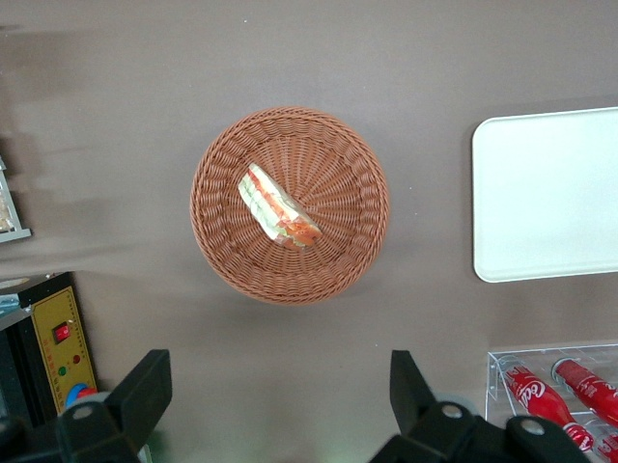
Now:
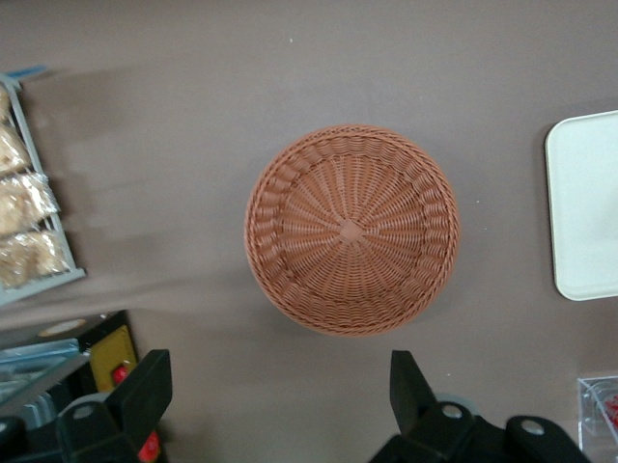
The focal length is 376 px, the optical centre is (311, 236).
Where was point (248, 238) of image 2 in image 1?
[194, 208]
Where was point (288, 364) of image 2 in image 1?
[228, 329]
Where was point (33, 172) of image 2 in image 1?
out of view
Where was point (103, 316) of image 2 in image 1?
[48, 276]
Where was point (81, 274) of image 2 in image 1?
[27, 234]
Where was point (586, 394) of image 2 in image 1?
[493, 366]
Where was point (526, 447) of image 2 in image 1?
on the gripper
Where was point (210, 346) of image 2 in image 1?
[155, 310]
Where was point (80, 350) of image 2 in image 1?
[21, 305]
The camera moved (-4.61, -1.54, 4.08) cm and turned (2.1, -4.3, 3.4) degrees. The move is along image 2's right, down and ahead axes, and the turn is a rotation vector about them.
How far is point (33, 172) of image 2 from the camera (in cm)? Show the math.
Match in image 1: out of view, so can't triangulate
Depth by eye ≈ 56.6 cm
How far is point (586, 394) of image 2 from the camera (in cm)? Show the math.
Match in image 1: (493, 366)
Lens distortion: small
Corrected for the turn = (493, 366) rotated by (-2.1, 4.3, -3.4) degrees = (540, 375)
Parallax in x = 540 − 586 = -46 px
Pixels from centre = 540 − 311 = 229 px
Depth = (focal length × move right − pixels from centre × move ahead) / parallax = (376 × (-4.61) − 229 × 4.08) / (-46) = (-1733.36 − 934.32) / (-46) = -2667.68 / (-46) = 58.0 cm
